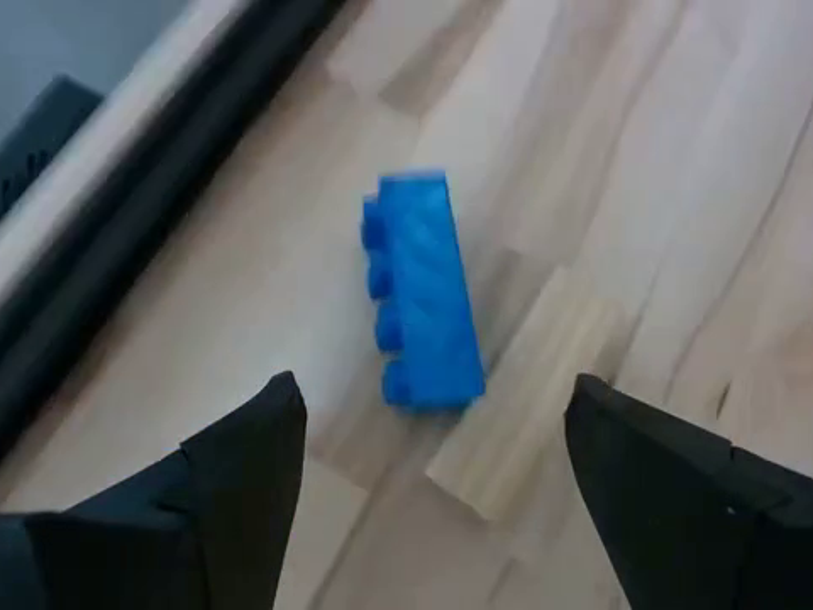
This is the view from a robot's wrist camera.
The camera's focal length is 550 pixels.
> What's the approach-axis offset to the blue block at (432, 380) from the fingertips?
Around 0.029 metres
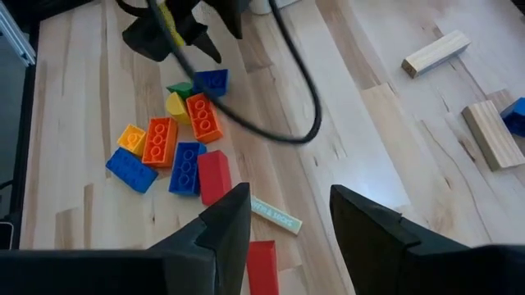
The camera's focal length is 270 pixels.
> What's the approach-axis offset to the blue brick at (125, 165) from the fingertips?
Around 0.218 metres
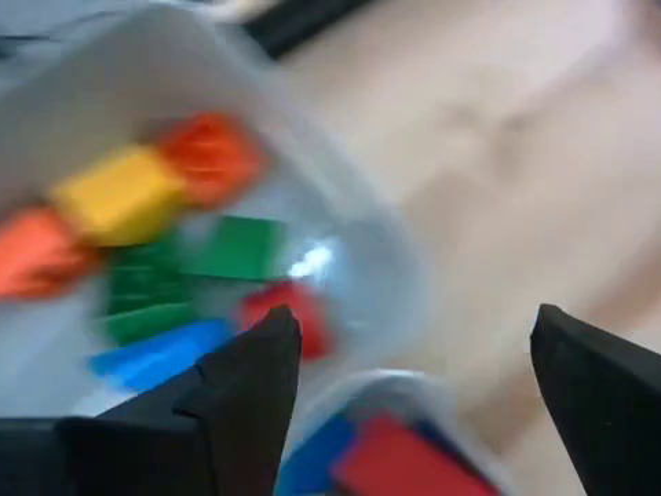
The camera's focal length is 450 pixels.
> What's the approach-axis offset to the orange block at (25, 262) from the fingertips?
Around 0.058 metres
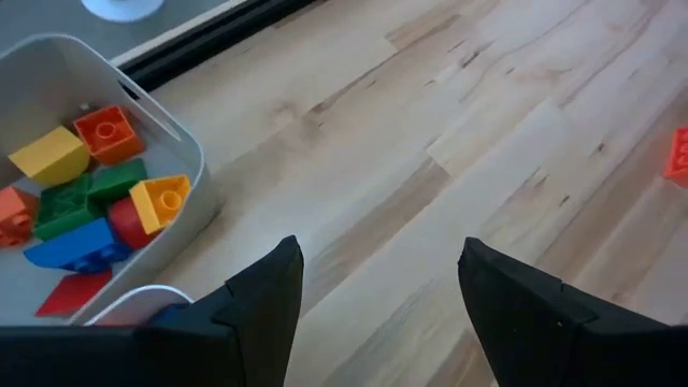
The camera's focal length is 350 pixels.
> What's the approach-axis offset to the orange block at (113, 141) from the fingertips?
Around 0.154 metres
